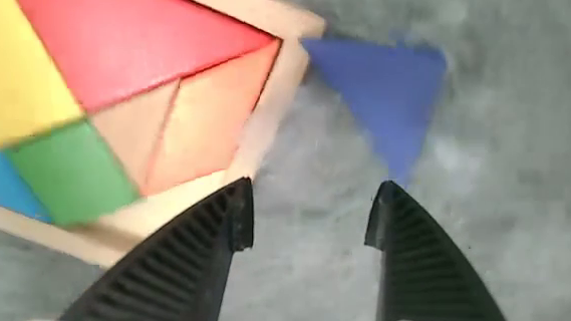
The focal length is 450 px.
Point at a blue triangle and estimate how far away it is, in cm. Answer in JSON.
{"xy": [388, 85], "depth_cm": 15.0}
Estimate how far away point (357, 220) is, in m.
0.17
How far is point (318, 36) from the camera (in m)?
0.14
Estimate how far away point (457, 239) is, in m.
0.18
